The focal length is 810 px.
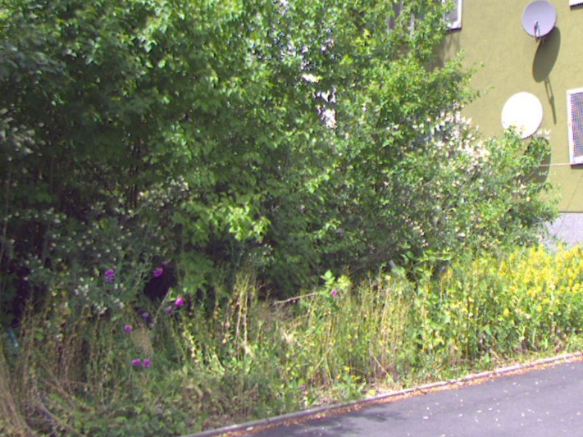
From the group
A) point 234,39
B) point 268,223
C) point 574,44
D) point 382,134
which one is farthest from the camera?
point 574,44

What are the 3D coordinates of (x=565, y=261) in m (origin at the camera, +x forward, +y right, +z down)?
(9.35, 3.11, 0.48)

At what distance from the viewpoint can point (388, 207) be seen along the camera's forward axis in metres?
8.72

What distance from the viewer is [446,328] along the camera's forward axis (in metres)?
7.40

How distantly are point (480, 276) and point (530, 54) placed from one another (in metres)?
8.60

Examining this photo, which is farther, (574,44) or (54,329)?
(574,44)

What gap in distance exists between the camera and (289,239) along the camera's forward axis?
7135 mm

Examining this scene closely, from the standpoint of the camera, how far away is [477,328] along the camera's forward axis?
25.0 ft

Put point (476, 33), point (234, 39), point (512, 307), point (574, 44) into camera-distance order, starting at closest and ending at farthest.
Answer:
point (234, 39) < point (512, 307) < point (574, 44) < point (476, 33)

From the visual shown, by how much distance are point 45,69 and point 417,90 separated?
14.7 ft

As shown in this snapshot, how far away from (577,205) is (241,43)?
9.78m

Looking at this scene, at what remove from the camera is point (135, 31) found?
634cm

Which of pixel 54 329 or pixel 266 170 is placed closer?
pixel 54 329

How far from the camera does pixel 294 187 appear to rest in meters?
7.96

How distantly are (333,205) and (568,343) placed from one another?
9.07 ft

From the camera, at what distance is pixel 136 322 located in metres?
6.17

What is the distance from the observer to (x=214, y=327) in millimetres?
6622

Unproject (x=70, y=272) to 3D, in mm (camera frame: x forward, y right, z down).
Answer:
(5808, -1590, 371)

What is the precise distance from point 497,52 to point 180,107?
1070 centimetres

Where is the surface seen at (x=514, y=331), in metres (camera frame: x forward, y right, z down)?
(7.93, 2.14, 1.05)

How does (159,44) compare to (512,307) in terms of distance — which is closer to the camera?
(159,44)

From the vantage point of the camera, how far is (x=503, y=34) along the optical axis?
1578cm

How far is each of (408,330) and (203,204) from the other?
214 cm
